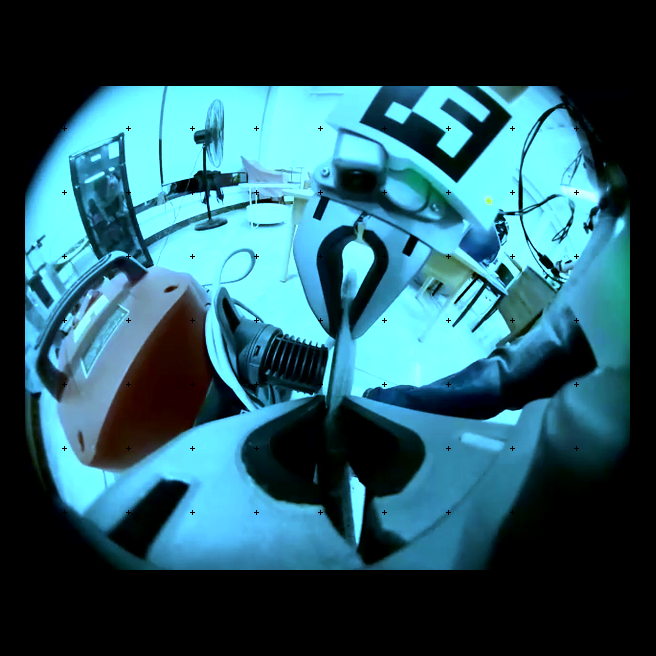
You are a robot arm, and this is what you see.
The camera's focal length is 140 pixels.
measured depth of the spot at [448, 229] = 3in
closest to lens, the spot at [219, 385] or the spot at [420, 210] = the spot at [420, 210]
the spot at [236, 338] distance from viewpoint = 4in
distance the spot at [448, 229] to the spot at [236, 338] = 7in
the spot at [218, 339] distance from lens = 4in
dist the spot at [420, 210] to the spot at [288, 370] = 6in
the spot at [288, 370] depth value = 4in
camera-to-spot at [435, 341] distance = 29in
